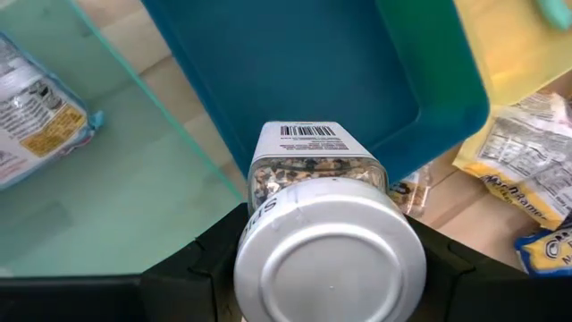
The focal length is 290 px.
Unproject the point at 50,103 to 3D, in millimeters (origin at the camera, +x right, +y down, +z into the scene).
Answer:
(-150, -38, 180)

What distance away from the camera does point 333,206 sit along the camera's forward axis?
2.68 inches

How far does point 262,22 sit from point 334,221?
0.212m

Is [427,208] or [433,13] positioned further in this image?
[427,208]

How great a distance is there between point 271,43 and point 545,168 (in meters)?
0.267

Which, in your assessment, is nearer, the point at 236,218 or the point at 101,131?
the point at 236,218

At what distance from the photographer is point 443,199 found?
0.298m

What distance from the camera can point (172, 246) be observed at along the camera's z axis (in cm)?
24.2

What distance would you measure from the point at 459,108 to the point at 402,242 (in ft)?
0.652

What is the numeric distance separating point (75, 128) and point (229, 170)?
11.0cm

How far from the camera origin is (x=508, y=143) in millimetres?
260

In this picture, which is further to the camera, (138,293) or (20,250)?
(20,250)

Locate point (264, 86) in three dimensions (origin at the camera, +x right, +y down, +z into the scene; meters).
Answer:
(-0.020, -0.064, 0.241)

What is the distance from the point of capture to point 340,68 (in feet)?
0.835

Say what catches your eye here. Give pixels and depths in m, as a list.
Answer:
- green bin (99, 206): 0.225 m

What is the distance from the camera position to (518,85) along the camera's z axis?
0.901ft

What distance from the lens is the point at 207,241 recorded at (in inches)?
2.88

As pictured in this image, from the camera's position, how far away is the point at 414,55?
0.243 metres
